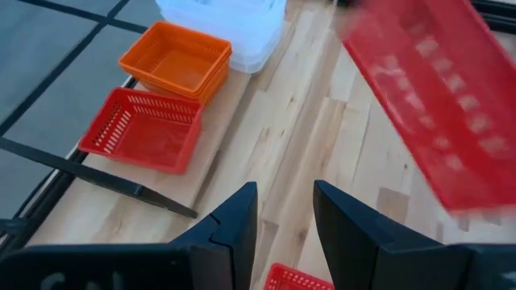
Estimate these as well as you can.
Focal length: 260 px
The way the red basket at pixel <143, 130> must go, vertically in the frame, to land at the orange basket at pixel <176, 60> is up.
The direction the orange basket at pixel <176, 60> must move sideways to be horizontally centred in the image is right.
